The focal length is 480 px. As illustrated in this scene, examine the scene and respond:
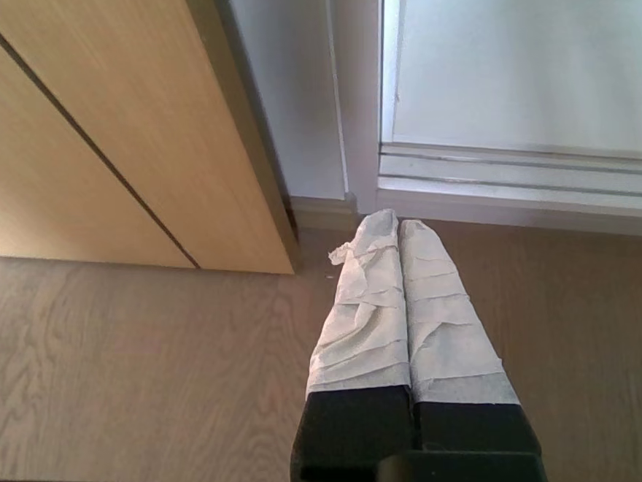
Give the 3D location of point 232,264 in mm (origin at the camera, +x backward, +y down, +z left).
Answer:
(-688, 33, 125)

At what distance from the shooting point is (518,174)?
709mm

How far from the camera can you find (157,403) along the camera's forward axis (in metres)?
0.655

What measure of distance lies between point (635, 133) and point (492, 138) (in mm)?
224

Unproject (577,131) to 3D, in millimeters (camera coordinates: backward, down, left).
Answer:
(-730, -171, -403)

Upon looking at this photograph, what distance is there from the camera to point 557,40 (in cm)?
80.7

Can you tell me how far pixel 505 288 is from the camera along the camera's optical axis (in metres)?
0.705

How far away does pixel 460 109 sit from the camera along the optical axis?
76.4 centimetres

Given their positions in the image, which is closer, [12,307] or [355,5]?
[355,5]

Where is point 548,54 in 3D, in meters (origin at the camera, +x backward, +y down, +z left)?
(-0.796, -0.318, -0.389)

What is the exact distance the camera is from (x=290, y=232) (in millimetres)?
652

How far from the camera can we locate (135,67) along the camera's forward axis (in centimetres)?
35.8

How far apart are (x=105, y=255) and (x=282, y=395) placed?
1.057ft

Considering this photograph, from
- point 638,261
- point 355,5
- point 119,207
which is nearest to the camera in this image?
point 355,5

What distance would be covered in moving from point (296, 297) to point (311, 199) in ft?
0.484

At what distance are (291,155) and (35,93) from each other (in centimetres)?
29.6

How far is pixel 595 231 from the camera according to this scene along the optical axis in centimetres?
73.0

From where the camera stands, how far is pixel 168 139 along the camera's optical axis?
434 mm

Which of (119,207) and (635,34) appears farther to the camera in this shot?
(635,34)

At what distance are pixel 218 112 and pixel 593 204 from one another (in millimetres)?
564

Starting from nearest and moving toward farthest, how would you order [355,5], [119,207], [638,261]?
[355,5]
[119,207]
[638,261]

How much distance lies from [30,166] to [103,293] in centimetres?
27.8

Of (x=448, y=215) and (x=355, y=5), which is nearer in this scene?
(x=355, y=5)
